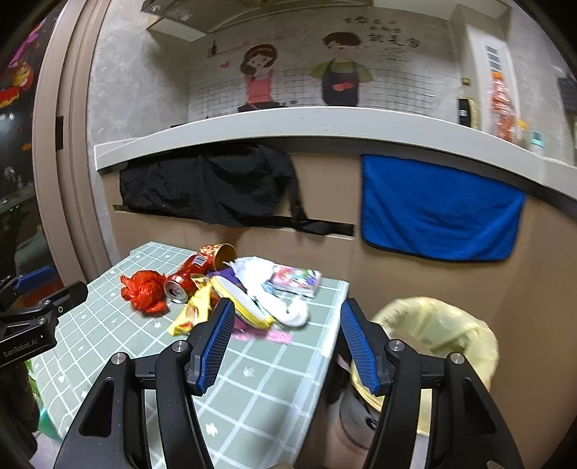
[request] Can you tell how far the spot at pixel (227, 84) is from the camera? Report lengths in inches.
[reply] ~34.9 inches
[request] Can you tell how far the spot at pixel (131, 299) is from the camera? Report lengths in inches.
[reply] ~12.3 inches
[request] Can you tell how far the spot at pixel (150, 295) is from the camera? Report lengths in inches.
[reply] ~13.0 inches
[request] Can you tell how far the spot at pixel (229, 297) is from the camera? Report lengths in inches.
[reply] ~10.8 inches
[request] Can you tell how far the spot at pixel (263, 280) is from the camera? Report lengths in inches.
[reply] ~15.6 inches
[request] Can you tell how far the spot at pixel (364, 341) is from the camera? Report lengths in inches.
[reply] ~3.2 inches
